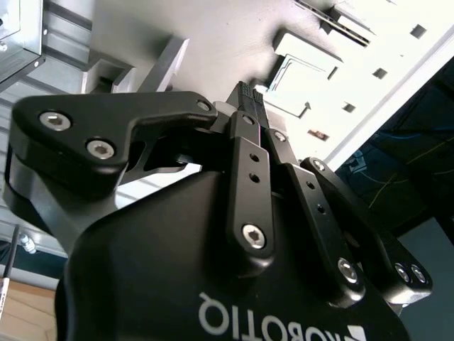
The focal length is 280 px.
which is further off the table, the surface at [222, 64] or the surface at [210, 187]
surface at [210, 187]
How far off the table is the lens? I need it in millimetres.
243
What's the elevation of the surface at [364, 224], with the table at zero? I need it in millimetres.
180
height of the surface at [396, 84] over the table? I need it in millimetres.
0
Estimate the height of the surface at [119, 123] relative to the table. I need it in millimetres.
173
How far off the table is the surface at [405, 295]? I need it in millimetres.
206
